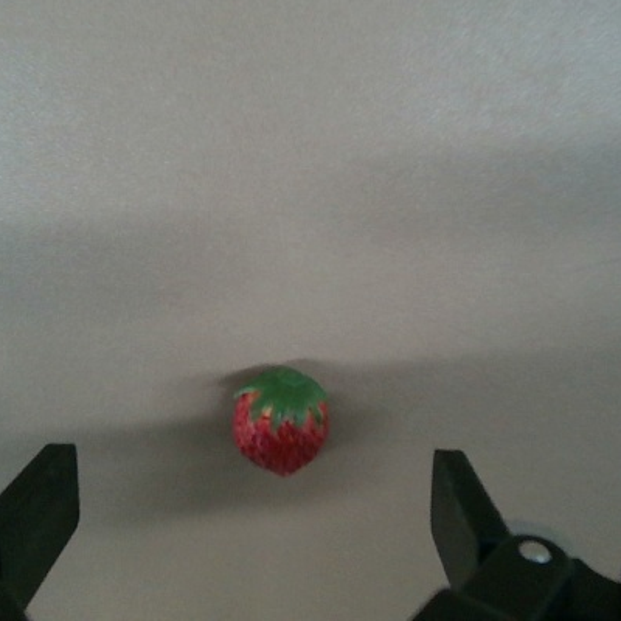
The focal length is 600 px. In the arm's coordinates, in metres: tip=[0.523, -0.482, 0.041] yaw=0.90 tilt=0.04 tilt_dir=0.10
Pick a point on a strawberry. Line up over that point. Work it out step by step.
Strawberry: at (280, 415)
Where the gripper would land: (258, 445)
Gap right in the picture ≈ 0.007 m
Gap up in the picture ≈ 0.009 m
Picture right, in the arm's axes = (cos(yaw), sin(yaw)) = (cos(0.90), sin(0.90)) = (0.622, 0.783)
Picture up, in the arm's axes = (-sin(yaw), cos(yaw)) = (-0.783, 0.622)
Move = gap right × picture right + gap up × picture up = 0.007 × (0.622, 0.783) + 0.009 × (-0.783, 0.622) = (-0.003, 0.011) m
New position = tip + move = (0.523, -0.482) + (-0.003, 0.011) = (0.520, -0.471) m
Length of the move = √((-0.003)² + 0.011²) = 0.011 m
Lined up before the move (within 0.02 m)? 0.011 < 0.02, so yes
